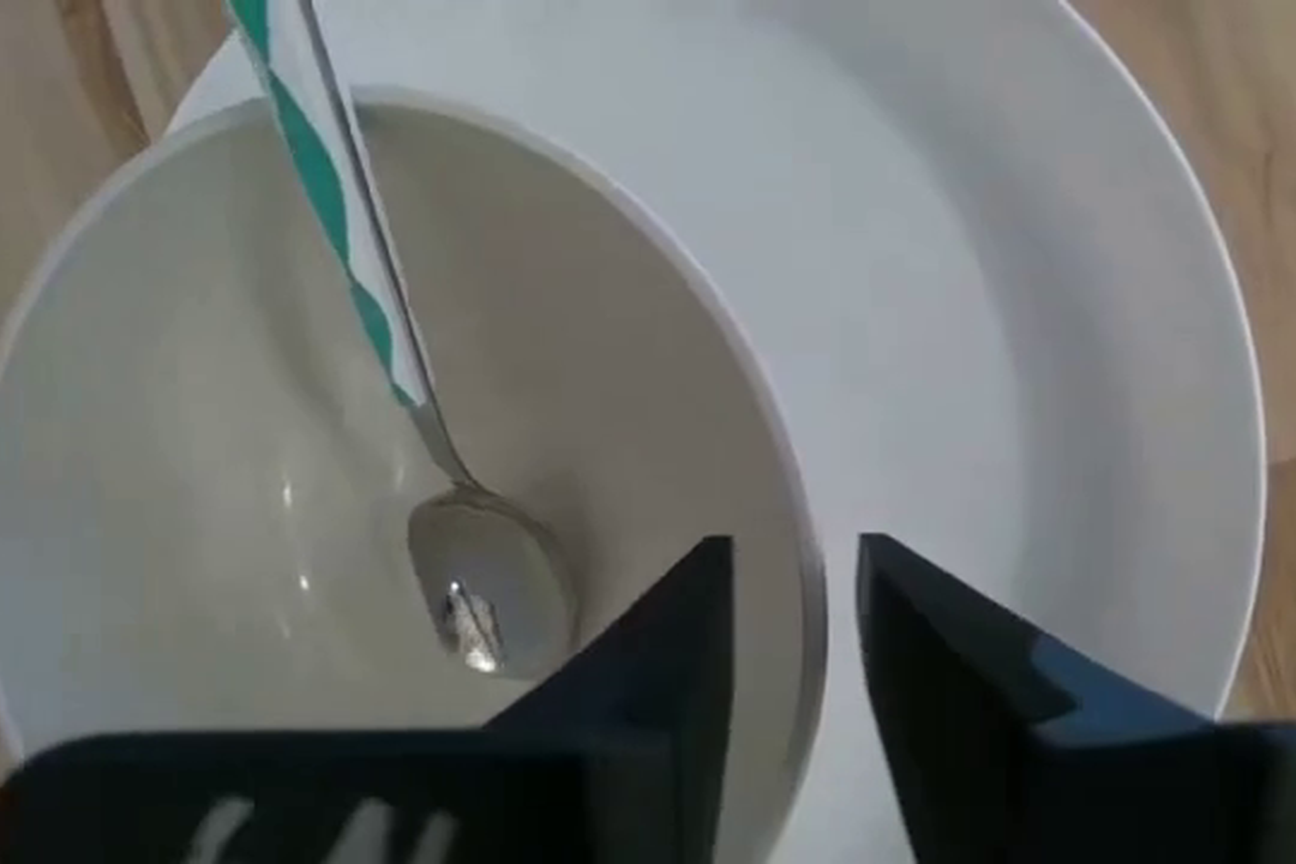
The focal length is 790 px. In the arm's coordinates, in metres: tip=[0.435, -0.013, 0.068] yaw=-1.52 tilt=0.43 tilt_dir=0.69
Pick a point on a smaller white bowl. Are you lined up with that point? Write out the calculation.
Smaller white bowl: at (164, 433)
Where the gripper would land: (860, 509)
Error right in the image ≈ -0.127 m
Error up in the image ≈ 0.018 m
Image right, in the arm's axes = (cos(yaw), sin(yaw)) = (cos(-1.52), sin(-1.52)) = (0.051, -0.999)
Image up, in the arm's axes = (-sin(yaw), cos(yaw)) = (0.999, 0.051)
Move = error right × image right + error up × image up = -0.127 × (0.051, -0.999) + 0.018 × (0.999, 0.051) = (0.012, 0.128) m
New position = tip + move = (0.435, -0.013) + (0.012, 0.128) = (0.447, 0.115) m
Length of the move = √(0.012² + 0.128²) = 0.129 m
Lined up (within 0.02 m)? 0.129 ≥ 0.02, so no
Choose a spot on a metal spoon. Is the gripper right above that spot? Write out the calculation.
Metal spoon: at (481, 577)
Where the gripper would land: (860, 509)
Error right in the image ≈ -0.078 m
Error up in the image ≈ -0.013 m
Image right, in the arm's axes = (cos(yaw), sin(yaw)) = (cos(-1.52), sin(-1.52)) = (0.051, -0.999)
Image up, in the arm's axes = (-sin(yaw), cos(yaw)) = (0.999, 0.051)
Move = error right × image right + error up × image up = -0.078 × (0.051, -0.999) + (-0.013) × (0.999, 0.051) = (-0.017, 0.077) m
New position = tip + move = (0.435, -0.013) + (-0.017, 0.077) = (0.418, 0.064) m
Length of the move = √((-0.017)² + 0.077²) = 0.079 m
Lined up (within 0.02 m)? 0.079 ≥ 0.02, so no
